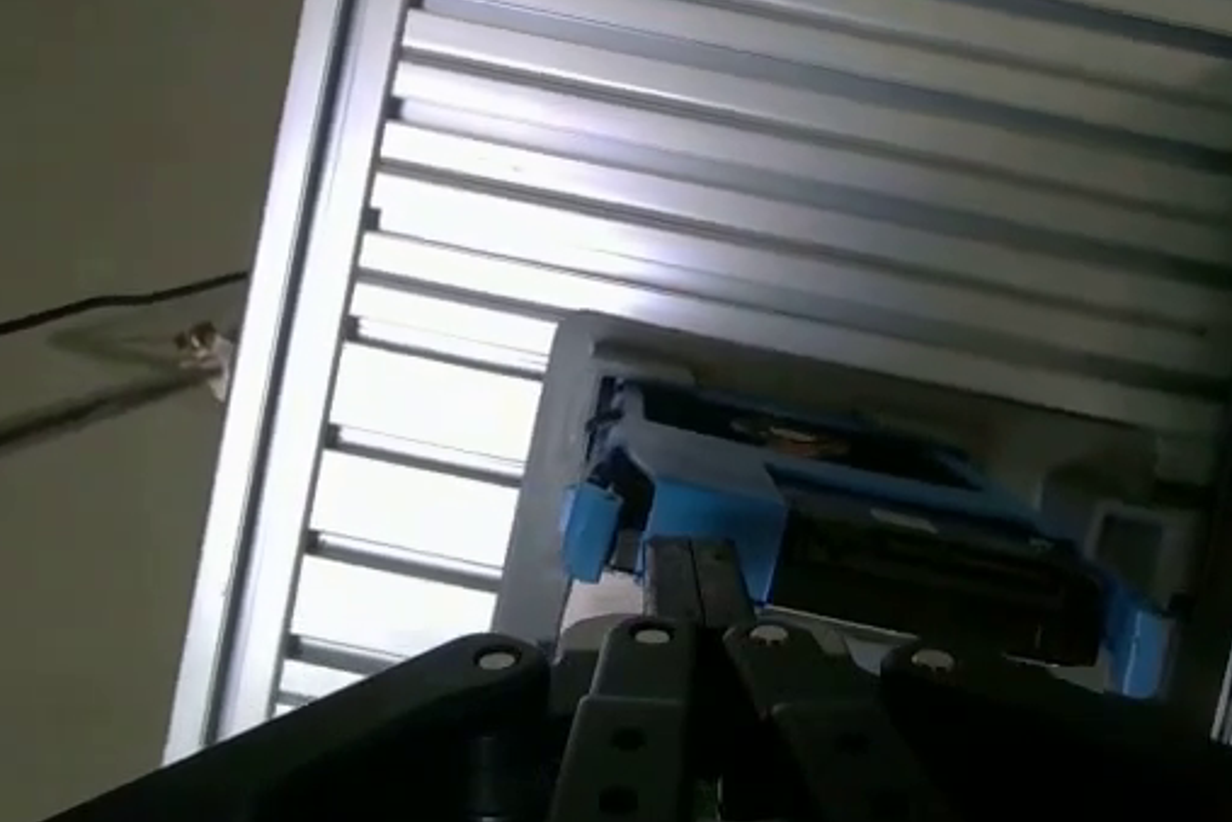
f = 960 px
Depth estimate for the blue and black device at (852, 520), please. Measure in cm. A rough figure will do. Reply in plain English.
About 19 cm.
